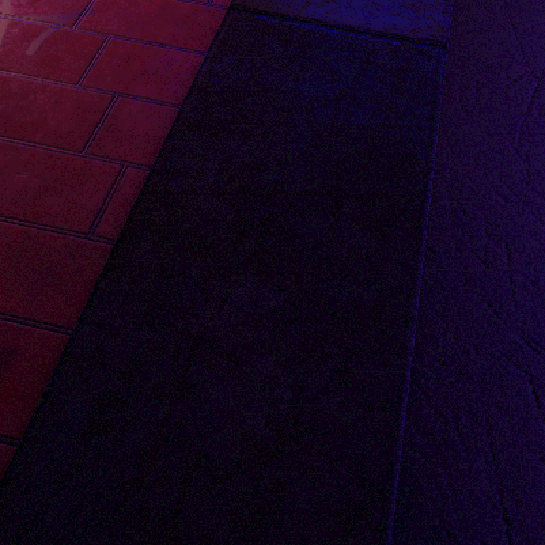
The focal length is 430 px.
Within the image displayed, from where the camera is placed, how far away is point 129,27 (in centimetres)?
316

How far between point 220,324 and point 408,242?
858mm

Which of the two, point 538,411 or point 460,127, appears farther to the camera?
point 460,127

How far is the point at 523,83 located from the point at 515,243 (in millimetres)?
1909

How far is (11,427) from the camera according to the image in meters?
1.74

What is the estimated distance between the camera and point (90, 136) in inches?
103

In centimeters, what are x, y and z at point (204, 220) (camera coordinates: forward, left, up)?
(190, 28, 20)

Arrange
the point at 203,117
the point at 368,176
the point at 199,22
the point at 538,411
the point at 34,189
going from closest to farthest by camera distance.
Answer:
the point at 368,176 < the point at 203,117 < the point at 34,189 < the point at 538,411 < the point at 199,22

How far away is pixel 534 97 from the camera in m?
4.21

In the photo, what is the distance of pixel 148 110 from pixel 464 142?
264 centimetres

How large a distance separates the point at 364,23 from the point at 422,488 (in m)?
2.68

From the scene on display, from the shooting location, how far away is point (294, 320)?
165cm

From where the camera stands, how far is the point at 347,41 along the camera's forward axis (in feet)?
8.43

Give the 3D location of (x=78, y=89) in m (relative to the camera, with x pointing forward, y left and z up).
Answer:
(2.83, 1.14, 1.05)

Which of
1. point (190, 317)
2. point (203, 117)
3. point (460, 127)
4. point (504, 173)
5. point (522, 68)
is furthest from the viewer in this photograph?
point (522, 68)

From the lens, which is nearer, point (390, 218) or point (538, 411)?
point (390, 218)

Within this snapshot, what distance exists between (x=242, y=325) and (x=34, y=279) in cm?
112

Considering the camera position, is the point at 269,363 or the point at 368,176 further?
the point at 368,176

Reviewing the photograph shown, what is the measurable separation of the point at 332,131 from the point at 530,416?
2113 millimetres

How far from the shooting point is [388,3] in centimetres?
277

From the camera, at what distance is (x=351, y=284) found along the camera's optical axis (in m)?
1.74

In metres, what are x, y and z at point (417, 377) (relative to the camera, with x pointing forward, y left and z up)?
(2.73, -0.95, -0.69)

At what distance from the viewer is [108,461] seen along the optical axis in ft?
4.50
